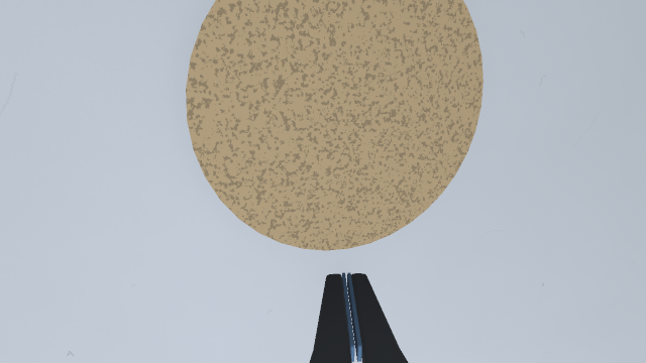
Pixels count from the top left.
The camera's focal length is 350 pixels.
Pixel x=481, y=326 appears at a camera distance of 16 centimetres.
Relative to the coaster at x=333, y=112, pixel x=499, y=195 is further back by 4 centimetres.
Measured from the camera, the closer of pixel x=494, y=33 and pixel x=508, y=188 is pixel x=494, y=33.
Pixel x=460, y=249 has a depth from the camera of 14 centimetres.
Relative to the camera, pixel x=519, y=246 is deeper than pixel x=420, y=145 by 4 centimetres.
